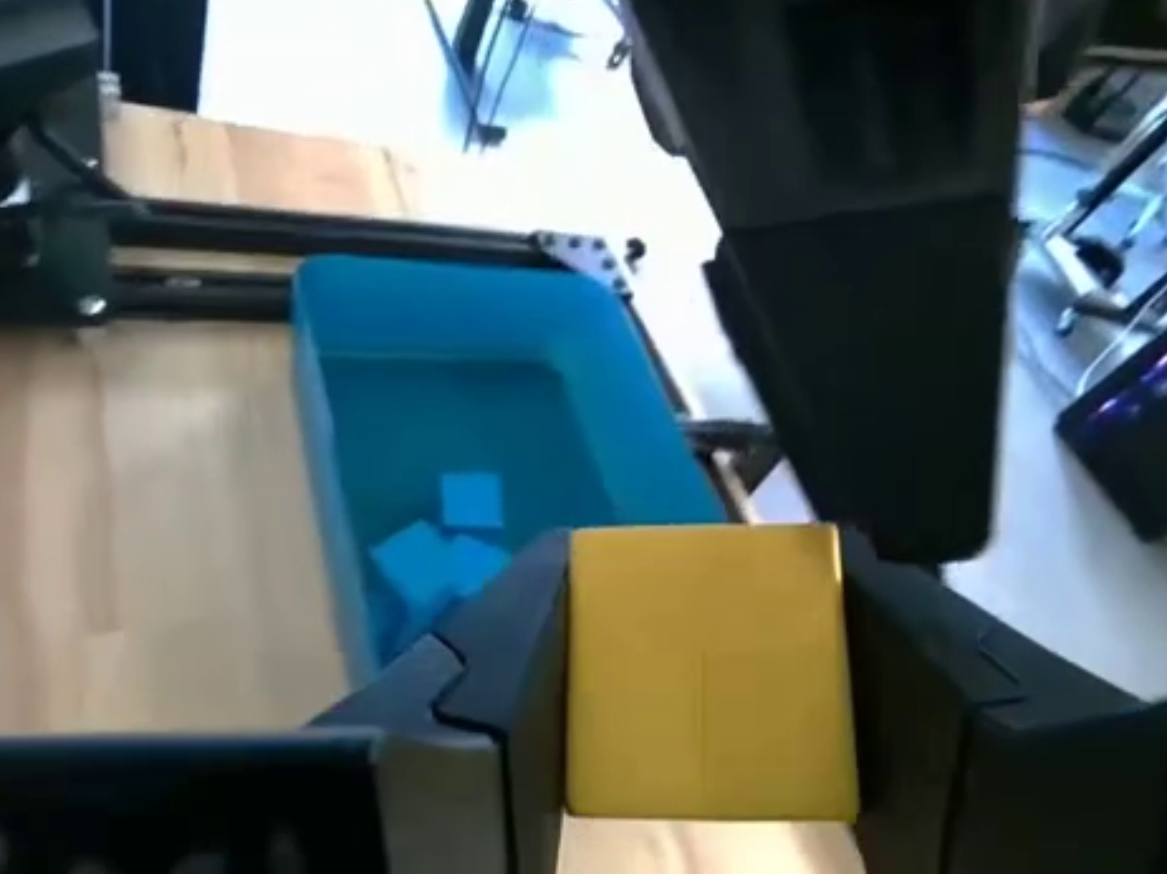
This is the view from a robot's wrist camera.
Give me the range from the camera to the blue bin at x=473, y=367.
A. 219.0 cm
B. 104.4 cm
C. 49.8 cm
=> C
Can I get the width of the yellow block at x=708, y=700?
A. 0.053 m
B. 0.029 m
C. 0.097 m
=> B
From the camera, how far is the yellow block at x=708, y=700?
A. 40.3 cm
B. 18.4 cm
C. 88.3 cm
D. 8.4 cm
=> D
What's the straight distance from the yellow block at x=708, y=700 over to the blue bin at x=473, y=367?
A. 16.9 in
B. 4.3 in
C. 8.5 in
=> A
